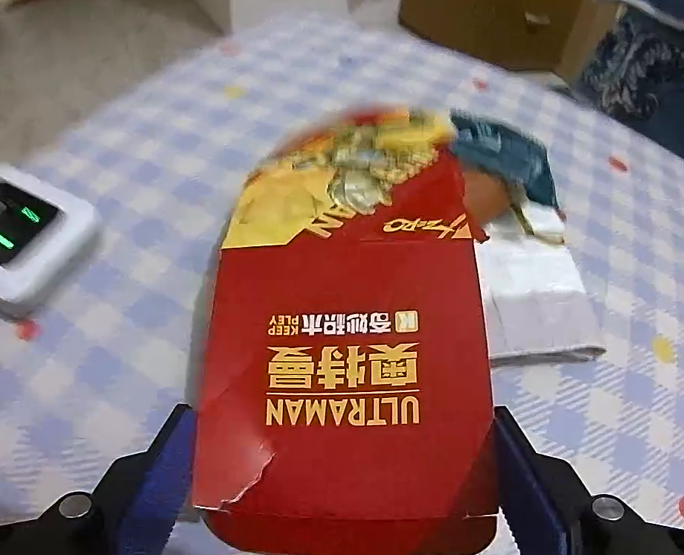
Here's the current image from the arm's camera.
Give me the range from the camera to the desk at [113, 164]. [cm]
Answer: 21.6cm
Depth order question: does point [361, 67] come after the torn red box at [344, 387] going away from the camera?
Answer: yes
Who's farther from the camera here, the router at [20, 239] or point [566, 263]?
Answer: point [566, 263]
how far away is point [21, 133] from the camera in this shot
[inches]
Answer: 37.9in
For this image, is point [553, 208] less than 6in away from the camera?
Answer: no
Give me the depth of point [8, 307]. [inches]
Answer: 5.7in
